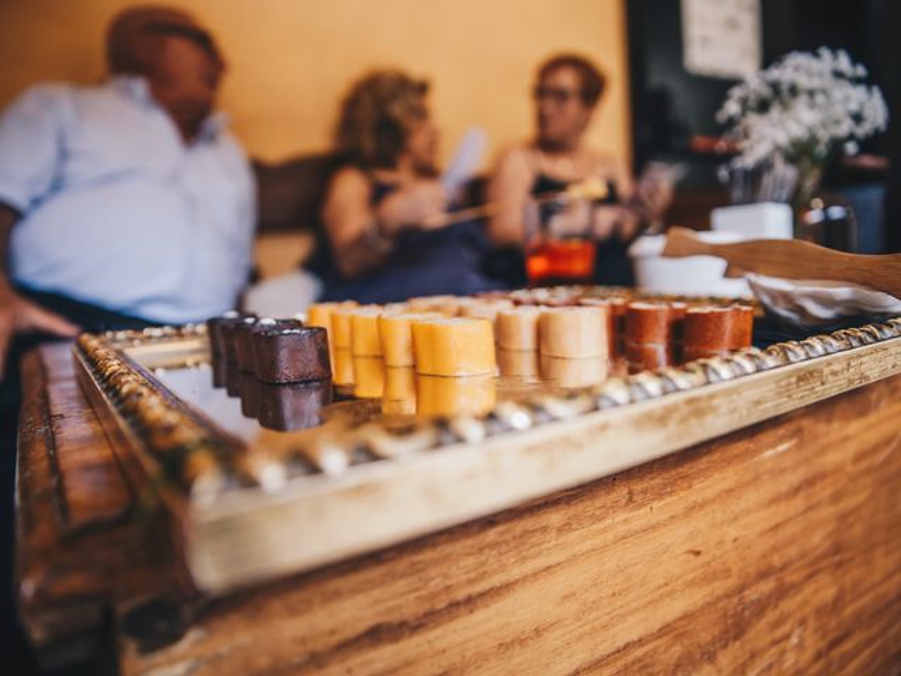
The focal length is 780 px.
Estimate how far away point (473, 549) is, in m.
0.425
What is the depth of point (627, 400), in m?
0.419
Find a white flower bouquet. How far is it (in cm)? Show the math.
Location: (798, 120)
Edge pixels: (727, 172), (866, 73)
Size in pixels = √((866 − 727)² + (172 − 73)²) = 171 px
True size ≈ 21.3 cm
Depth = focal length × true size ÷ size in pixels = 780 × 21.3 ÷ 171 = 97.2 cm
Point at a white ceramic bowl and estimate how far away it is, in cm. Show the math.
Location: (684, 269)
Edge pixels: (632, 261), (746, 283)
Size in pixels = √((746 − 632)² + (283 − 261)²) = 116 px
True size ≈ 12.4 cm
Depth = focal length × true size ÷ size in pixels = 780 × 12.4 ÷ 116 = 83.4 cm
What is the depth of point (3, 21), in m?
1.130
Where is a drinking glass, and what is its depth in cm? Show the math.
Location: (559, 241)
Edge pixels: (558, 285), (559, 195)
Size in pixels = √((559 − 558)² + (285 − 195)²) = 90 px
True size ≈ 11.2 cm
Depth = focal length × true size ÷ size in pixels = 780 × 11.2 ÷ 90 = 97.1 cm
